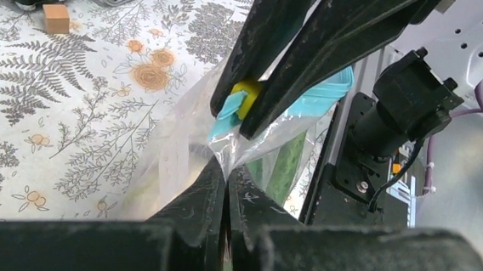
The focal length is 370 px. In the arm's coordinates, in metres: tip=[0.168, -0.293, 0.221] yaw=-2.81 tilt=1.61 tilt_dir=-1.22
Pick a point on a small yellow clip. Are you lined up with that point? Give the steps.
Small yellow clip: at (249, 86)
Spot straight below the gripper: (226, 163)
Gap right in the picture ≈ -0.008 m, after correcting for the viewing angle (in raw pixels, the point is right of the landing spot)
Gap up in the picture ≈ -0.002 m
Picture right, in the arm's axes = (cos(yaw), sin(yaw)) = (cos(-2.81), sin(-2.81)) = (-0.946, -0.326)
Picture up, in the arm's axes = (-sin(yaw), cos(yaw)) = (0.326, -0.946)
Move = gap right × picture right + gap up × picture up = -0.008 × (-0.946, -0.326) + (-0.002) × (0.326, -0.946) = (0.007, 0.005) m
New position = tip + move = (0.168, -0.293) + (0.007, 0.005) = (0.175, -0.288) m
Length of the move = √(0.007² + 0.005²) = 0.009 m
Lined up (within 0.02 m)? 0.009 < 0.02, so yes
